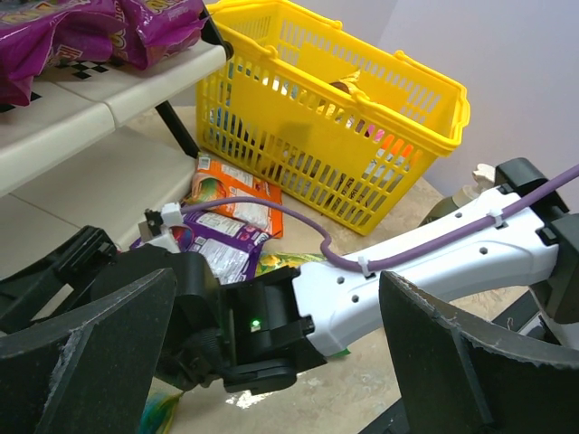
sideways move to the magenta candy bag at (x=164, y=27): left 122 millimetres
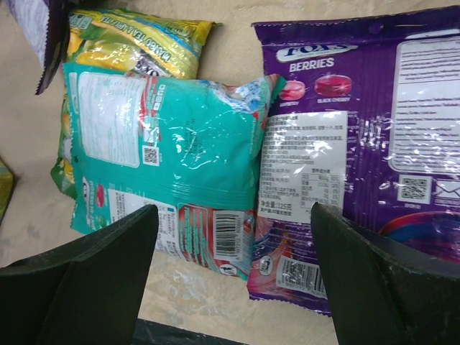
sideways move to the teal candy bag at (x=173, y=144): left 35 millimetres
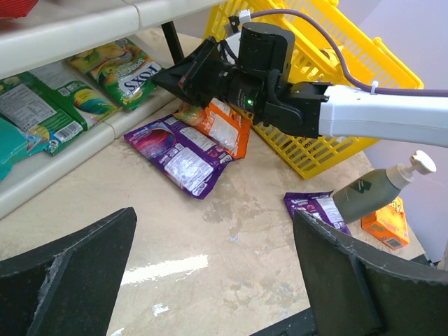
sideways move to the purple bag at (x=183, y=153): left 66 millimetres
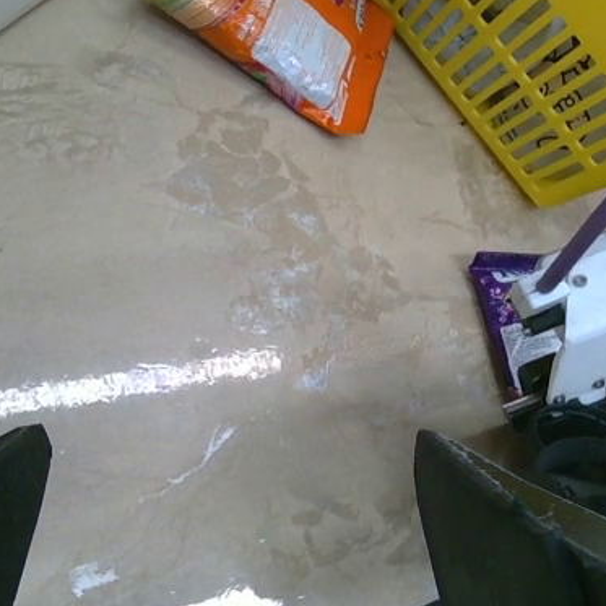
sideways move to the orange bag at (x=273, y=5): right 17 millimetres
